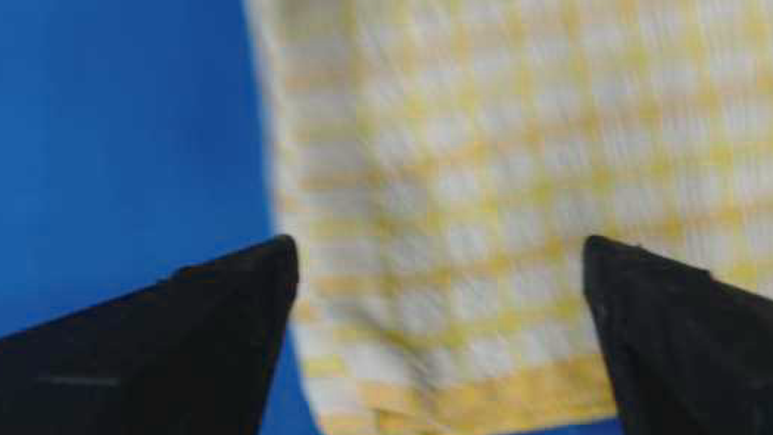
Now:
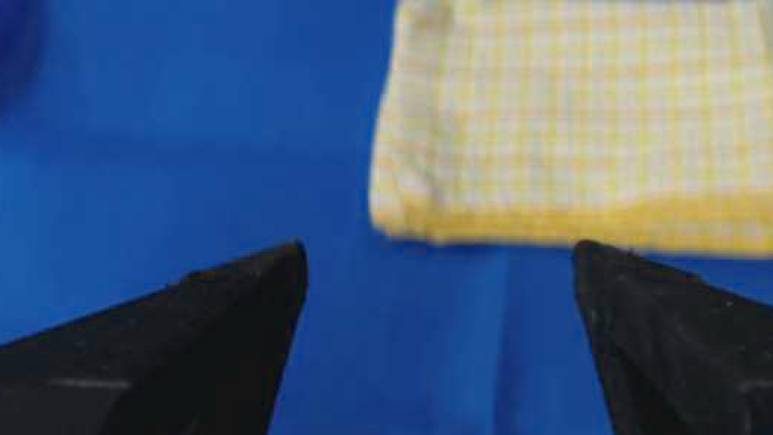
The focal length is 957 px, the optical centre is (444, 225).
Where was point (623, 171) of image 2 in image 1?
[766, 236]
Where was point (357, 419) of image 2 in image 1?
out of view
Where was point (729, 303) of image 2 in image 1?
on the gripper
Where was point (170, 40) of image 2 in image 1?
out of view
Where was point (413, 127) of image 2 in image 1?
[338, 226]
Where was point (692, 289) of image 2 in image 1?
on the gripper
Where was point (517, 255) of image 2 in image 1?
out of view
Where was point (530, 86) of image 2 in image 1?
[534, 66]
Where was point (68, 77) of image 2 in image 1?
out of view
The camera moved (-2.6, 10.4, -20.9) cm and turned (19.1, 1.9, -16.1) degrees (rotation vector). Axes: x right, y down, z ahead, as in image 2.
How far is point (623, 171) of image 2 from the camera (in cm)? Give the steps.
Same point in image 1: (766, 236)
Lens distortion: small
With the camera's turn undone = (766, 236) rotated by (-19.1, -1.9, 16.1) degrees = (691, 656)
Shift in y = 656 − 171 = 485 px
Pixels from centre = 656 − 225 = 431 px
Depth = (focal length × move down − pixels from centre × move ahead) ÷ shift = (957 × 10.4 − 431 × (-20.9)) ÷ 485 = (9952.8 − (-9007.9)) ÷ 485 = 18960.7 ÷ 485 = 39.1 cm
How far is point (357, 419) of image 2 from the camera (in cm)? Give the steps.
Same point in image 1: out of view, so can't triangulate
Estimated depth ≈ 35.2 cm
